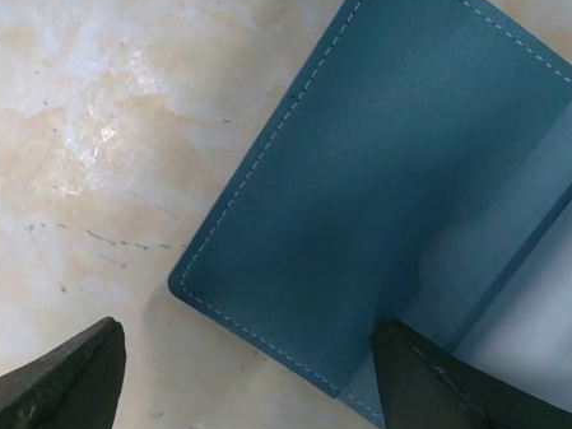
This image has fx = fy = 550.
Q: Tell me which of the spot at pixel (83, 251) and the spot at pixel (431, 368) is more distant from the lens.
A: The spot at pixel (83, 251).
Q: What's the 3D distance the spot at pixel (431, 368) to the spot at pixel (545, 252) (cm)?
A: ~5.8 centimeters.
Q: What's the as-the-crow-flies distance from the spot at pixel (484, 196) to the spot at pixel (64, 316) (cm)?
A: ~12.7 centimeters.
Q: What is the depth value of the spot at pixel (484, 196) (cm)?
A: ~14.7 centimeters.
